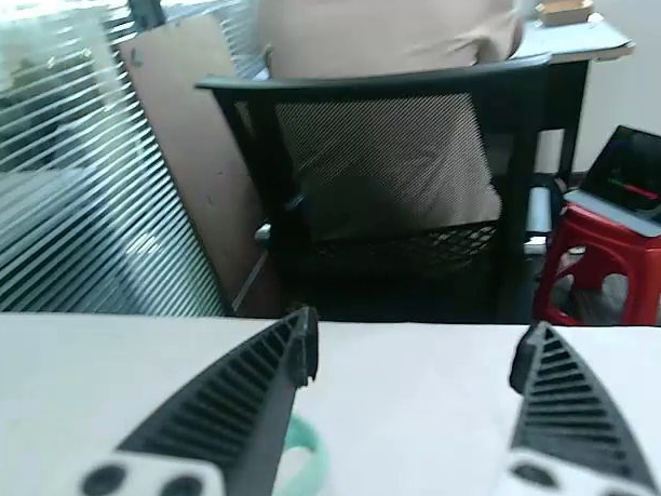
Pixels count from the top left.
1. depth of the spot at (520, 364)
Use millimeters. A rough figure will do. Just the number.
114
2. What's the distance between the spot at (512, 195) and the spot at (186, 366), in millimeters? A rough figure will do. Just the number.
492
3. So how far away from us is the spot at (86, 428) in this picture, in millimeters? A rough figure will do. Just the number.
493
